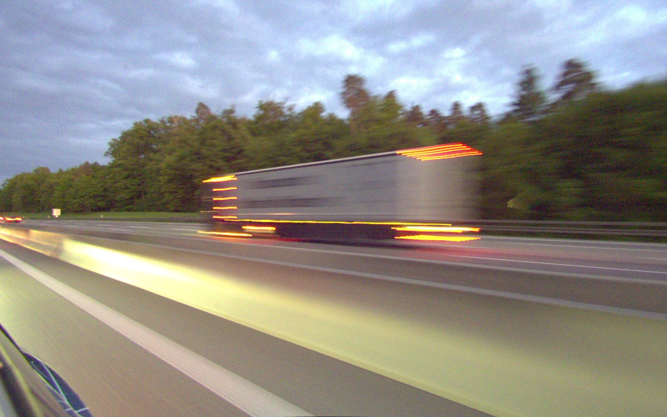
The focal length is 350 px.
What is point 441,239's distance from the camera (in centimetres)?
1430

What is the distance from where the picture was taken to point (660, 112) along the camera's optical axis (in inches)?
1148

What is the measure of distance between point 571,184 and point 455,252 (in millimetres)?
25978

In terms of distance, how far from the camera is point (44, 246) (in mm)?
13641

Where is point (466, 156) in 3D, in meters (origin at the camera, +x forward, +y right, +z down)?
(12.36, 4.93, -1.77)

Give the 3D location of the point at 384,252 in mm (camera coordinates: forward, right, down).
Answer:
(13483, 2170, 1724)

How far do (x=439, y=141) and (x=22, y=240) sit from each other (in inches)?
1786

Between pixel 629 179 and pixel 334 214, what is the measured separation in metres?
33.6

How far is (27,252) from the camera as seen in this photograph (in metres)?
14.7

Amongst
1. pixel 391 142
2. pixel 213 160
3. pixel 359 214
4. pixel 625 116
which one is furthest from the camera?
pixel 213 160

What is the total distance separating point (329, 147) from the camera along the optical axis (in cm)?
5571

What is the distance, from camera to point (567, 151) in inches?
1357

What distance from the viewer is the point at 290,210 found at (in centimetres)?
1835

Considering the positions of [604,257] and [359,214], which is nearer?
[604,257]

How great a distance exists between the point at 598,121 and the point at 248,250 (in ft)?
122

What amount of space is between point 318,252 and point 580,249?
36.9 ft

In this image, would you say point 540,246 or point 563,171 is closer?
point 540,246

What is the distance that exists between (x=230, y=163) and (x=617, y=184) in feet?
199

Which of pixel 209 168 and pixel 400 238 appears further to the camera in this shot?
pixel 209 168

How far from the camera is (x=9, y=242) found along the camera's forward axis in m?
19.2

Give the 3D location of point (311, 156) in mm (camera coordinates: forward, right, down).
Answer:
(57841, -2767, -8236)

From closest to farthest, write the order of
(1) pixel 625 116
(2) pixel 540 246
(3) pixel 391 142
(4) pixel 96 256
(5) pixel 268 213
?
(4) pixel 96 256
(2) pixel 540 246
(5) pixel 268 213
(1) pixel 625 116
(3) pixel 391 142

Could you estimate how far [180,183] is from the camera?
237 feet
